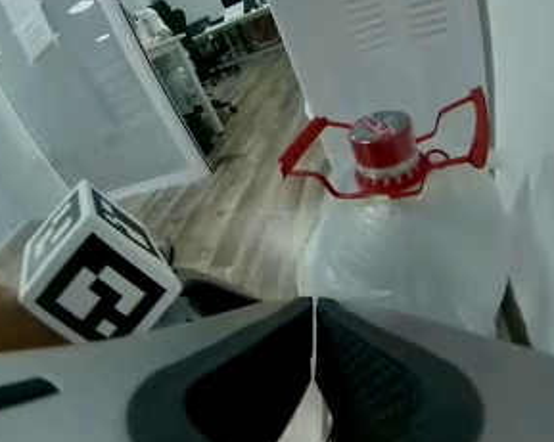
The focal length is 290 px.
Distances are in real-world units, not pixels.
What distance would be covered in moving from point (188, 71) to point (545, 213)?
206.1 cm

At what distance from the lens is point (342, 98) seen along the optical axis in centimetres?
39.3

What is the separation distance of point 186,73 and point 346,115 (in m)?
1.781

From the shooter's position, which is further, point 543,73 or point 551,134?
point 551,134

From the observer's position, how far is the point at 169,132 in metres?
1.449

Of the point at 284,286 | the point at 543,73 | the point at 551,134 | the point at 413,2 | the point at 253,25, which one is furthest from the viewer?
the point at 253,25

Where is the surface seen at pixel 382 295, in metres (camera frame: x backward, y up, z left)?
(-0.260, -0.072, -0.096)

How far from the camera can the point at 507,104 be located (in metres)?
0.297

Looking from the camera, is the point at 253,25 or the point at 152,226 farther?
the point at 253,25

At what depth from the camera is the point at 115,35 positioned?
1.109m

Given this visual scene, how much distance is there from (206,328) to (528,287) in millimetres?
493

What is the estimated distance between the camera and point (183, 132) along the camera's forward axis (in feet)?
4.704

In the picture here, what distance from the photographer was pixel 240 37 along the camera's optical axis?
376.4 centimetres

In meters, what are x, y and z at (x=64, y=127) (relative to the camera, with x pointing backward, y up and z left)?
(-1.604, 0.536, 1.379)

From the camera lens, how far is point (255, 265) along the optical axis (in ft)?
3.116

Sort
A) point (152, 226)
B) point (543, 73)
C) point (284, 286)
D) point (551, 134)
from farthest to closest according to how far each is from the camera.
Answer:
point (152, 226)
point (284, 286)
point (551, 134)
point (543, 73)

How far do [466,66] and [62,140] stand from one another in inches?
87.52

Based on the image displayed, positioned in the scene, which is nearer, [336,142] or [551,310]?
[551,310]

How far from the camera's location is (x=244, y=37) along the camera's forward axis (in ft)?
12.326

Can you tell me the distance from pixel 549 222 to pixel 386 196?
8.71 inches

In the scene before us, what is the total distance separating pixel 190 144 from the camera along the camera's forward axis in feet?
4.858

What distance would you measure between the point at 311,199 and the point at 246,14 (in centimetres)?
357.0

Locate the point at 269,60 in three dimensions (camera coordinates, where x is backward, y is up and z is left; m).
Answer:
(-3.782, 2.312, 0.157)
